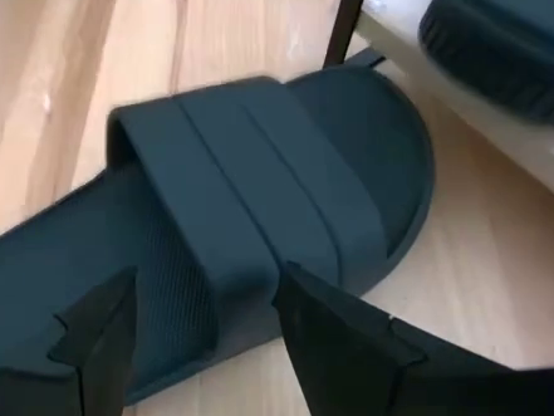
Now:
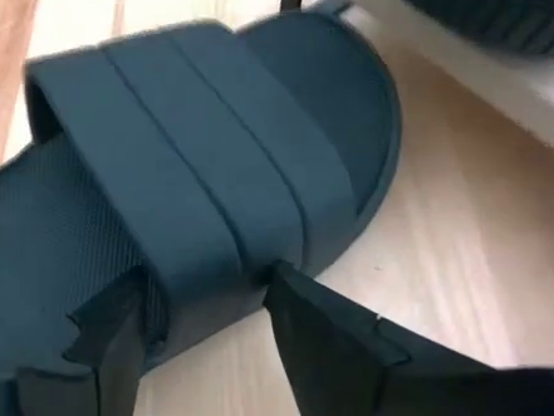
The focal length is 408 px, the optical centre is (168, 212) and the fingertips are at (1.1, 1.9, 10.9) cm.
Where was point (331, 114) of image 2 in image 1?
[370, 163]
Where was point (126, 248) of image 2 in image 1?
[185, 264]
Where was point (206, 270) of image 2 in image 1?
[250, 285]
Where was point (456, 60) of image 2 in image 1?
[480, 116]
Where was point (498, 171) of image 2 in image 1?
[521, 217]
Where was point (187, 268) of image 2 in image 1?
[234, 282]
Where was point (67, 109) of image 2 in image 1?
[145, 146]
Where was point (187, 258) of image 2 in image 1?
[234, 273]
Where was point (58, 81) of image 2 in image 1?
[139, 124]
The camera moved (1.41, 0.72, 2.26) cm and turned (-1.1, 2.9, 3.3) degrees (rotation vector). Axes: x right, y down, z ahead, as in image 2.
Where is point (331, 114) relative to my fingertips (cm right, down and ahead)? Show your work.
Match in image 1: (370, 163)
Lens distortion: small
Corrected for the turn = (370, 163) rotated by (1.1, -2.9, -3.3) degrees = (342, 146)
Shift in y = 146 - 114 = 32 px
Pixels from centre = 146 - 212 = -66 px
Depth = (focal length * move down - pixels from centre * move ahead) / shift = (408 * 0.72 - (-66) * 2.26) / 32 = (293.76 - (-149.16)) / 32 = 442.92 / 32 = 13.8 cm
Right of the camera = (x - centre x) * depth / focal length = (331 - 168) * 13.8 / 408 = 5.5 cm
Down from the camera = (y - centre y) * depth / focal length = (114 - 212) * 13.8 / 408 = -3.3 cm
Offset = (right, down, depth) - fingertips = (5.5, -3.3, 13.8) - (1.1, 1.9, 10.9) = (4.4, -5.2, 2.9) cm
If I closed now, would that point be between the fingertips? no
